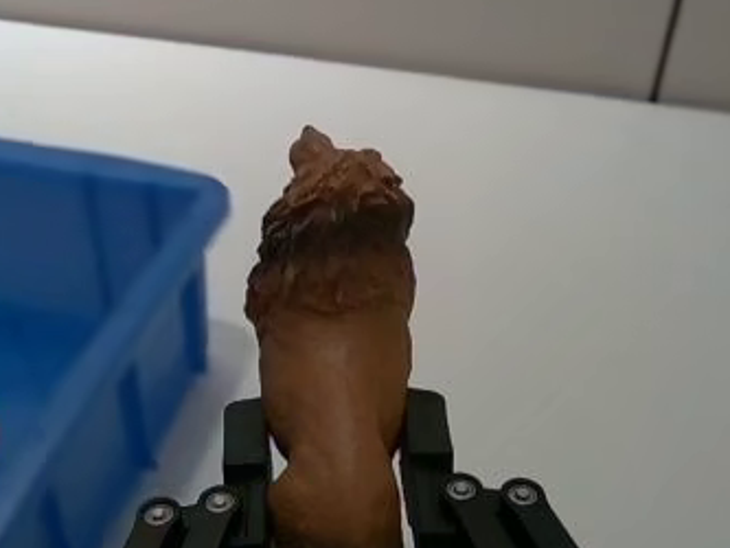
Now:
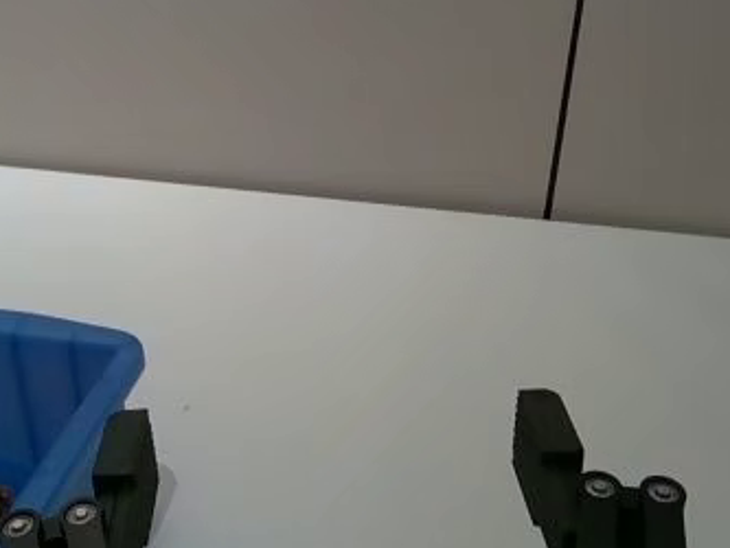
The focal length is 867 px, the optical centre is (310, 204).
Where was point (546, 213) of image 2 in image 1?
[654, 94]
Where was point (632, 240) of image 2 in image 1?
out of view
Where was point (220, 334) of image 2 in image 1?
hidden
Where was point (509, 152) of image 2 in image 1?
[617, 26]
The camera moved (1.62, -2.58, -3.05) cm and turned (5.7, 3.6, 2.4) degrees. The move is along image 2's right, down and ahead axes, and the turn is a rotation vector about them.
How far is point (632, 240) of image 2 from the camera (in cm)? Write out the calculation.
Same point in image 1: out of view, so can't triangulate
Estimated depth ≈ 53.0 cm
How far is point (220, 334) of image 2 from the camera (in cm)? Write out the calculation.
Same point in image 1: hidden, so can't triangulate
Estimated depth ≈ 44.6 cm
